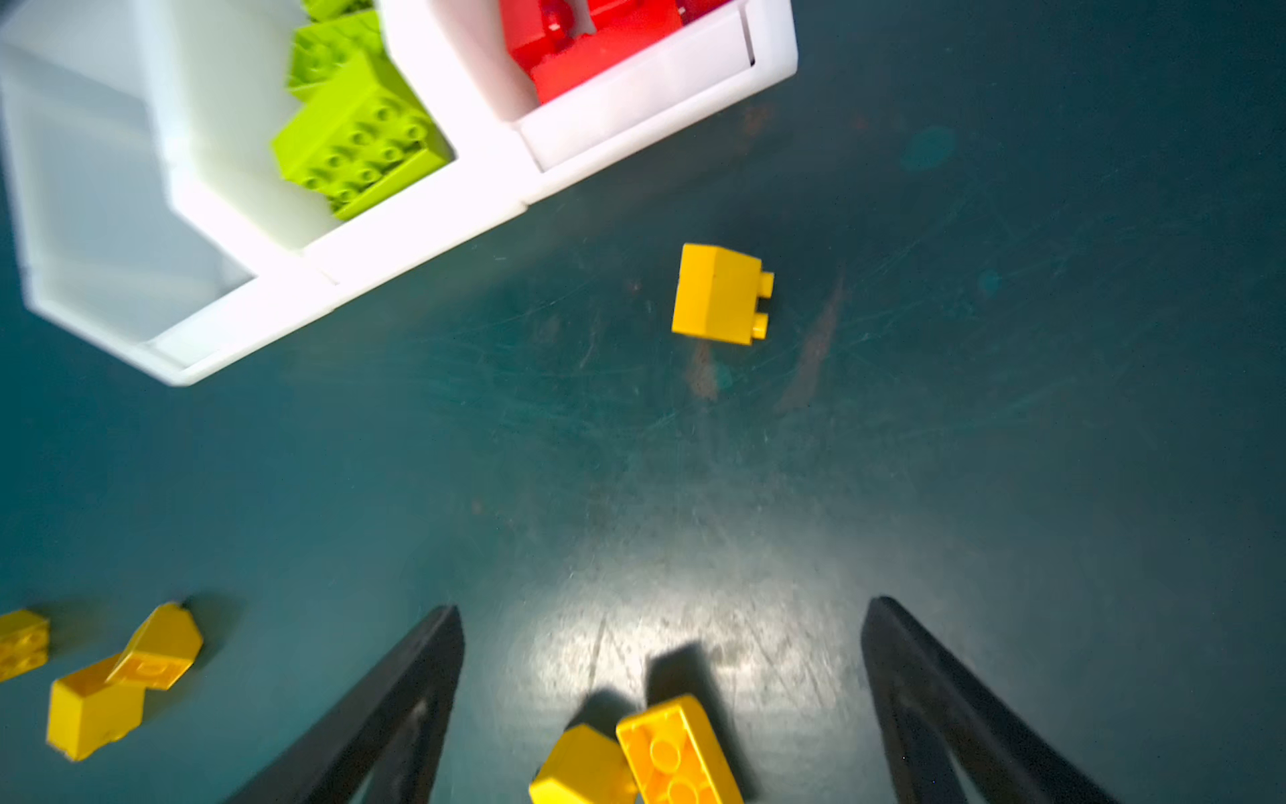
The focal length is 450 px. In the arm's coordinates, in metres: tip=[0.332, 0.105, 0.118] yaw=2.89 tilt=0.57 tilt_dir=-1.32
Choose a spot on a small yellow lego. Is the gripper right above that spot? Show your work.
Small yellow lego: pixel (163, 648)
Where the gripper would land: (725, 519)
Offset right in the image ≈ -0.347 m
Offset up in the image ≈ -0.101 m
Image right, in the arm's axes = (cos(yaw), sin(yaw)) = (cos(2.89), sin(2.89)) = (-0.969, 0.249)
Image up, in the arm's axes = (-sin(yaw), cos(yaw)) = (-0.249, -0.969)
Move = offset right · image right + offset up · image up = -0.347 · (-0.969, 0.249) + (-0.101) · (-0.249, -0.969) = (0.361, 0.011) m
Target = tip + move = (0.332, 0.105) + (0.361, 0.011) = (0.693, 0.116) m
Distance to move = √(0.361² + 0.011²) = 0.361 m
Lined up (within 0.02 m)? 0.361 ≥ 0.02, so no
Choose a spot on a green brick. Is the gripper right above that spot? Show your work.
Green brick: pixel (364, 138)
Where the gripper would land: (725, 519)
Offset right in the image ≈ -0.157 m
Offset up in the image ≈ 0.158 m
Image right, in the arm's axes = (cos(yaw), sin(yaw)) = (cos(2.89), sin(2.89)) = (-0.969, 0.249)
Image up, in the arm's axes = (-sin(yaw), cos(yaw)) = (-0.249, -0.969)
Move = offset right · image right + offset up · image up = -0.157 · (-0.969, 0.249) + 0.158 · (-0.249, -0.969) = (0.113, -0.192) m
Target = tip + move = (0.332, 0.105) + (0.113, -0.192) = (0.445, -0.087) m
Distance to move = √(0.113² + (-0.192)²) = 0.223 m
Lined up (within 0.02 m)? 0.223 ≥ 0.02, so no
